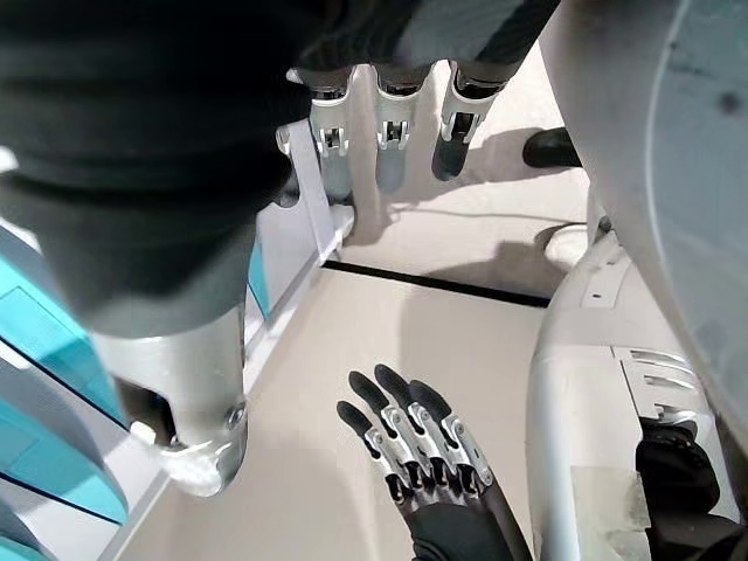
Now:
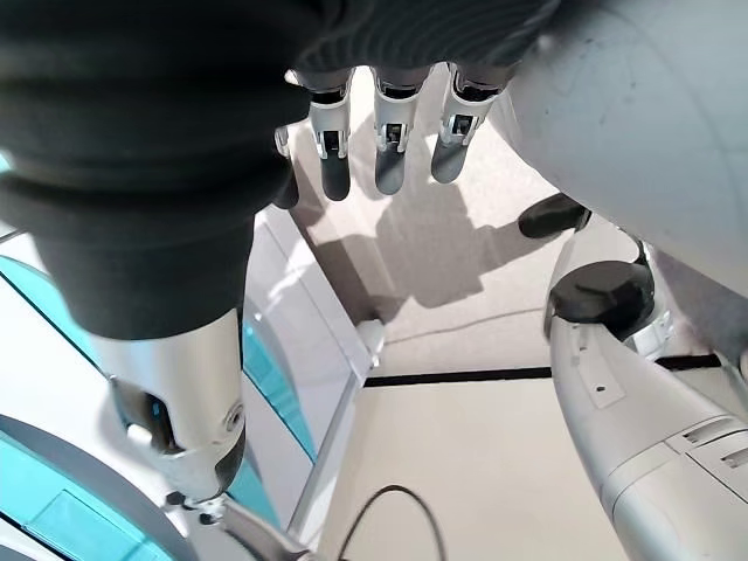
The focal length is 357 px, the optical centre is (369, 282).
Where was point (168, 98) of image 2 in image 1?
on the gripper
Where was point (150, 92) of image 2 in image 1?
on the gripper
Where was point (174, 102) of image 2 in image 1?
on the gripper
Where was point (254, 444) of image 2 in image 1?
hidden
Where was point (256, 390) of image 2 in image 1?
hidden
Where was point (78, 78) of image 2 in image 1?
on the gripper
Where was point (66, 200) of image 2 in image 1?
on the gripper
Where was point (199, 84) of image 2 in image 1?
on the gripper
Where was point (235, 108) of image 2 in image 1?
on the gripper
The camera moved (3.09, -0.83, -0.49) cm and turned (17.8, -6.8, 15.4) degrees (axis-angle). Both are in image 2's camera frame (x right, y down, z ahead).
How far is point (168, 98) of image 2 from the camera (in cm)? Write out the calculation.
Match in image 1: it moves with the camera, so can't triangulate
Estimated depth ≈ 4.2 cm
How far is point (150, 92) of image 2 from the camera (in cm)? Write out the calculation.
Match in image 1: it moves with the camera, so can't triangulate
Estimated depth ≈ 4.1 cm
